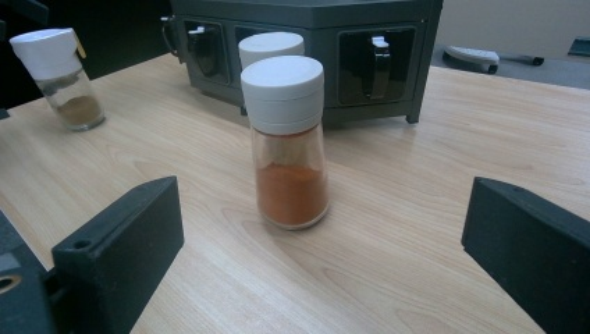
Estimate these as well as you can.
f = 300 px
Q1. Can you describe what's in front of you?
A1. Several clear jars with pale lids stand on a light wood-grain table, the nearest one holding a reddish-orange powder. Behind them is a dark rack with handled compartments, and your two dark gripper fingers are open on either side of the view.

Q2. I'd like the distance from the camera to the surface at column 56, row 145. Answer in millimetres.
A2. Roughly 457 millimeters

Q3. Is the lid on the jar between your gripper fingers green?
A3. No, it's white.

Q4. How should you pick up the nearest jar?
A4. Close your fingers gently around the middle of its clear body, keeping it upright so that nothing spills.

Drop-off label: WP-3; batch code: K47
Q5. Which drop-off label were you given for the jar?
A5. The drop-off label is WP-3.

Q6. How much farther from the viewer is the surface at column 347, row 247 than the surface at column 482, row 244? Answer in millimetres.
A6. Roughly 186 millimeters

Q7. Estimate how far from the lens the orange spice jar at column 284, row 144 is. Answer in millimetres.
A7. Roughly 235 millimeters

